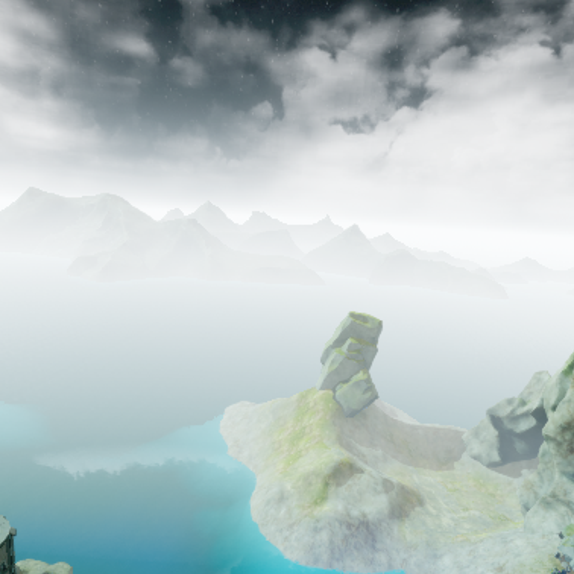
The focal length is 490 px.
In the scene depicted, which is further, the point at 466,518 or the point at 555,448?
the point at 466,518

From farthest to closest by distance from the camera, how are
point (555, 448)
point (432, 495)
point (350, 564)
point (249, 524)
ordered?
point (432, 495)
point (249, 524)
point (555, 448)
point (350, 564)

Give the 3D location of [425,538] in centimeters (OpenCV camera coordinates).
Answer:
(1835, 3364, 6038)

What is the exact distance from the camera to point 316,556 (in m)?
57.2

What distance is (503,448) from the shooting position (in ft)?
255

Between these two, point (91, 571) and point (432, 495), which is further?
point (432, 495)

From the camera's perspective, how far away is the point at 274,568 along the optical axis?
56759 millimetres

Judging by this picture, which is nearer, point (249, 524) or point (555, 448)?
point (555, 448)

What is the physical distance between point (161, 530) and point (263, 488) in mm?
17271

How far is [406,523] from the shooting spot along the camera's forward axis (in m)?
62.7

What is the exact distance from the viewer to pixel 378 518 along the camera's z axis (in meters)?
62.5

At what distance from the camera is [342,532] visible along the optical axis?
59.0m

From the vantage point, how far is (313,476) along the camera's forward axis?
67242 millimetres

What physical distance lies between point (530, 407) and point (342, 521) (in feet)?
124

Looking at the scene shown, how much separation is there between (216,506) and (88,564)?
67.2 ft

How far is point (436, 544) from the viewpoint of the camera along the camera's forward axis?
59281 mm

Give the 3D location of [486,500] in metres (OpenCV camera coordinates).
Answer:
(30.50, 33.26, 71.27)

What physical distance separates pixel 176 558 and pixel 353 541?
24564mm

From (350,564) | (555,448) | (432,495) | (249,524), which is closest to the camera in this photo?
(350,564)

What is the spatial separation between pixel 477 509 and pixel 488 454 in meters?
11.3

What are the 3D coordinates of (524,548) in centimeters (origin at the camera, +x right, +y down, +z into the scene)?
(2799, 3129, 5417)

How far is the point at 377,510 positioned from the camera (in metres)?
63.3

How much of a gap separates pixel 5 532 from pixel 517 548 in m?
55.0
